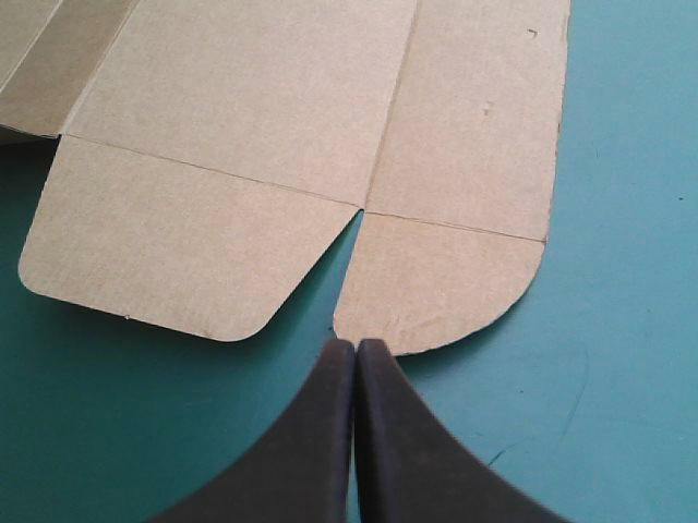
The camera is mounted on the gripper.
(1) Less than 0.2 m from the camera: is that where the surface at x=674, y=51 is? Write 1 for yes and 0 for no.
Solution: 0
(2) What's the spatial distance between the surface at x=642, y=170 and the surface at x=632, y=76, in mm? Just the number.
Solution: 60
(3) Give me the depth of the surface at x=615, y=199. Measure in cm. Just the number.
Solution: 26.2
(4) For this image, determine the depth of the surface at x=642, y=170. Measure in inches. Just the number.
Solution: 10.5
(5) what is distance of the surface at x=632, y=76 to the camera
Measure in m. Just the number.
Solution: 0.293
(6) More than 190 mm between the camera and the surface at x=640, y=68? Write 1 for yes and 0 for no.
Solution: 1
